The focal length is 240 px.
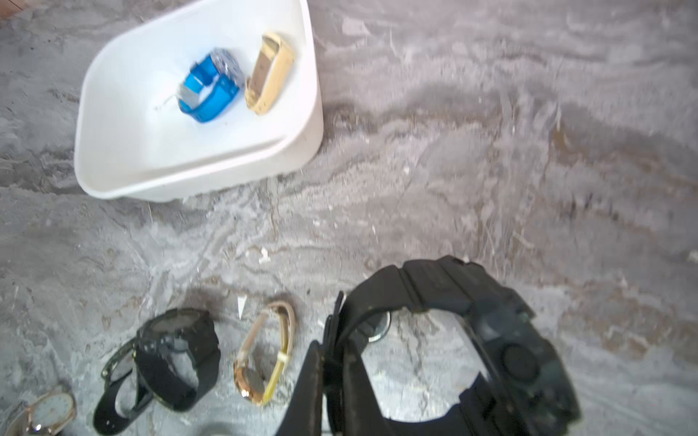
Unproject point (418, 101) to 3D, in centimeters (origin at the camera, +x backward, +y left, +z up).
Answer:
(-23.4, -8.1, 10.1)

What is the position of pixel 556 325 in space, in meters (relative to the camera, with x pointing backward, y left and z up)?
(-0.180, -0.164, -0.076)

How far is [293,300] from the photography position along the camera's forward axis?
0.23 meters

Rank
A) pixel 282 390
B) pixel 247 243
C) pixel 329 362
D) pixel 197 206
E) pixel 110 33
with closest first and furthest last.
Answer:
1. pixel 329 362
2. pixel 282 390
3. pixel 247 243
4. pixel 197 206
5. pixel 110 33

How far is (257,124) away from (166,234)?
156 millimetres

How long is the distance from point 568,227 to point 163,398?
36.1 centimetres

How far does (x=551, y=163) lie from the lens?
0.653ft

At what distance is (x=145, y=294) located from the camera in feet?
0.89

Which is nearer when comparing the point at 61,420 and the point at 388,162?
the point at 388,162

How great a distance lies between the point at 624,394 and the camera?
16.5 centimetres

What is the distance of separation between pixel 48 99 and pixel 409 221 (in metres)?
0.56

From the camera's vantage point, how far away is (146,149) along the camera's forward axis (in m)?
0.29

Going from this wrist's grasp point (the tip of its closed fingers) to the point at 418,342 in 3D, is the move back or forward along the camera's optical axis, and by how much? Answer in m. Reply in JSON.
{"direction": "forward", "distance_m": 0.104}

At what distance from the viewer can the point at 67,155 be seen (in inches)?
13.54

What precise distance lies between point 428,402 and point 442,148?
0.649 feet

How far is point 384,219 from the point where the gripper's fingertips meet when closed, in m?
0.14

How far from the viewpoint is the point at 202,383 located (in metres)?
0.22

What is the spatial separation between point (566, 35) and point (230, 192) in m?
0.35

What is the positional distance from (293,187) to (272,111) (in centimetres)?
8.4

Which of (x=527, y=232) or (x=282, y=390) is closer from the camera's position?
(x=527, y=232)

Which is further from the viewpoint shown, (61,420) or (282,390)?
(61,420)

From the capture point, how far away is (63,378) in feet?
0.91

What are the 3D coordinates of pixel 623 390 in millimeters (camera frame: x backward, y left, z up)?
(-165, -195, -111)

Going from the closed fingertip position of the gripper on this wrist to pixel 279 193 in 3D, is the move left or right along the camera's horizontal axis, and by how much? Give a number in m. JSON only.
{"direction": "left", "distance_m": 0.058}

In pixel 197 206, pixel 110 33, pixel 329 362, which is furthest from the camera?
pixel 110 33

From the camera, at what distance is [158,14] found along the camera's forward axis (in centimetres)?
35.2

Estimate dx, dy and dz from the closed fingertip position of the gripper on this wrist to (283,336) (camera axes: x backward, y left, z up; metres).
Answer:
(-0.113, 0.044, -0.046)
